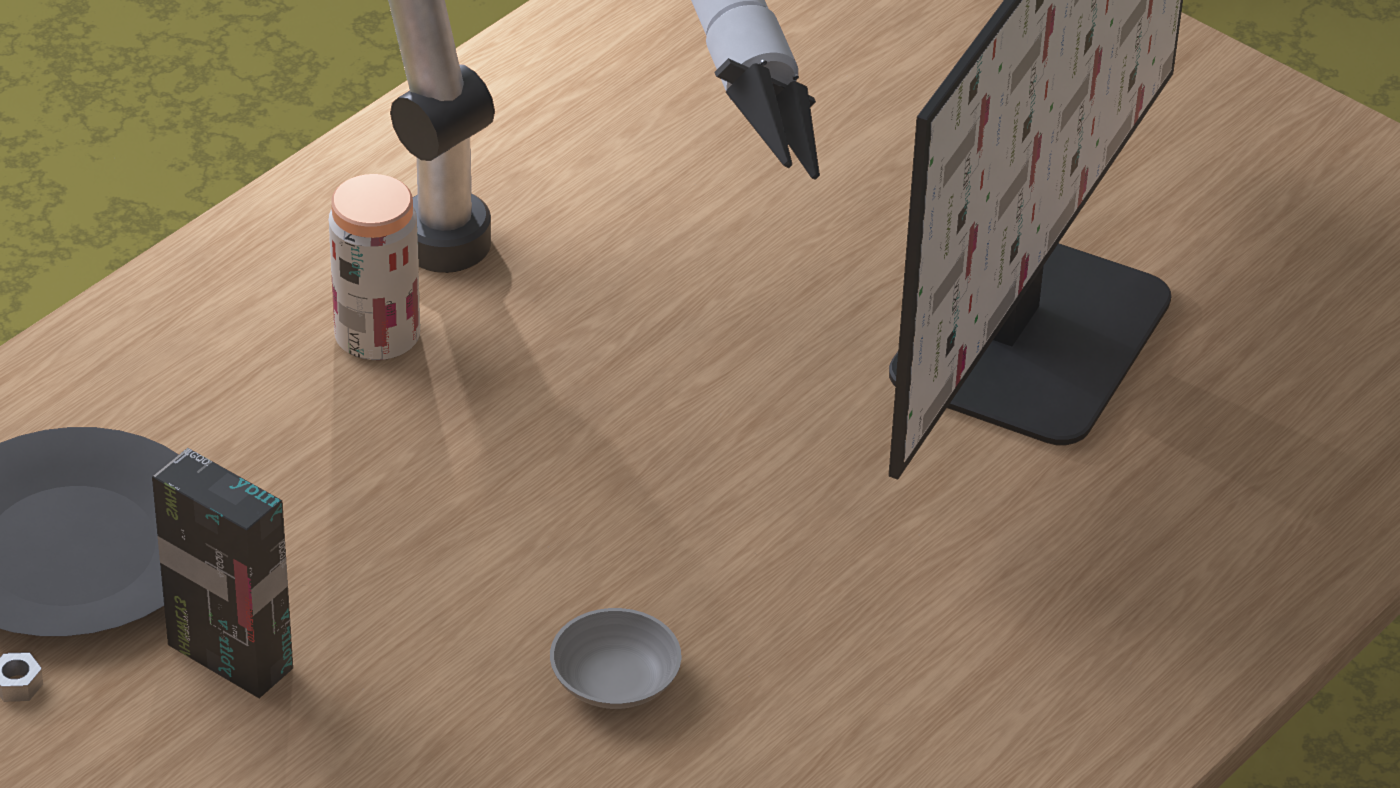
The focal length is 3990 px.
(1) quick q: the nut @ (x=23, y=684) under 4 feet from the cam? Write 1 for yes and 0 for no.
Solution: 0
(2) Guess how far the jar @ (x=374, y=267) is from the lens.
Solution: 10.1 feet
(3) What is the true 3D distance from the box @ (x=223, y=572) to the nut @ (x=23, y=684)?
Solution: 0.6 feet
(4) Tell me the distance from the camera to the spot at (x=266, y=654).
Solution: 9.4 feet
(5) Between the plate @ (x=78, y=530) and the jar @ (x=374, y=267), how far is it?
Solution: 1.0 feet
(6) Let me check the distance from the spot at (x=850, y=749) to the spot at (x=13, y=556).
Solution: 2.1 feet
